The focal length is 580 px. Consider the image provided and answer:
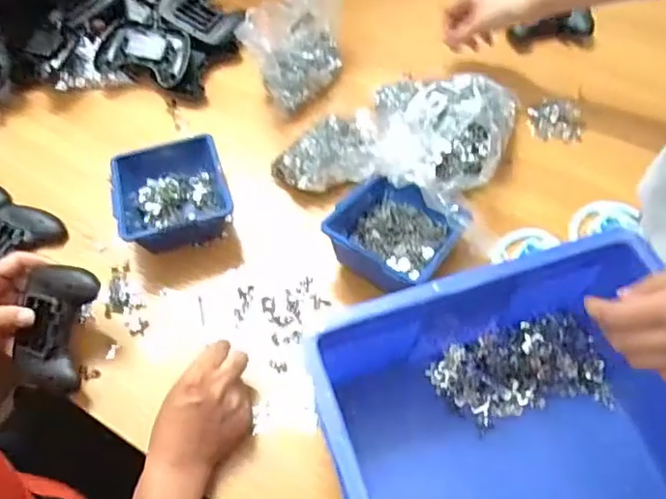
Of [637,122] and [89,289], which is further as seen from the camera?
[637,122]

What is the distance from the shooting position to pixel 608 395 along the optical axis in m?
0.58

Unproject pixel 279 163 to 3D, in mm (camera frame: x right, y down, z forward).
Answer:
(-65, -104, 698)

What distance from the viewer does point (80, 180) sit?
29.08 inches

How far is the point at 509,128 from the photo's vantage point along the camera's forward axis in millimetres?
707

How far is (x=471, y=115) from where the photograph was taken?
683mm

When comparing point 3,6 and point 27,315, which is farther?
point 3,6

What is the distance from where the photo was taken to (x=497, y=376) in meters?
0.58

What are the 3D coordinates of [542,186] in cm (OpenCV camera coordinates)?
(27.3, -8.3, 75.2)

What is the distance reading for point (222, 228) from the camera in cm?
67.0

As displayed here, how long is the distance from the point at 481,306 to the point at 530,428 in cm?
12.7

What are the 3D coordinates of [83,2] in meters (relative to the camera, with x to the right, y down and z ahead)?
(-0.366, -0.364, 0.846)

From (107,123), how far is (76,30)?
157 millimetres

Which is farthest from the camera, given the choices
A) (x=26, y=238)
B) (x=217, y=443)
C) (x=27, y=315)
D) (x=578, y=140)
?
(x=578, y=140)

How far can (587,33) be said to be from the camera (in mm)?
852

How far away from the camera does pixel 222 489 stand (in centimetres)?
53.6

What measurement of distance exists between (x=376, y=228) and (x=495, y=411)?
0.23 metres

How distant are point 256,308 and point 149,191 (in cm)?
19.8

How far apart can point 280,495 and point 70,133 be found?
21.46 inches

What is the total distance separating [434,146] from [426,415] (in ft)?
1.02

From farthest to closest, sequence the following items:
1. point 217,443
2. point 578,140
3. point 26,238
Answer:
point 578,140 > point 26,238 > point 217,443

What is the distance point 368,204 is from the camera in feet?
2.21

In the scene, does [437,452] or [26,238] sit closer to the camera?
[437,452]
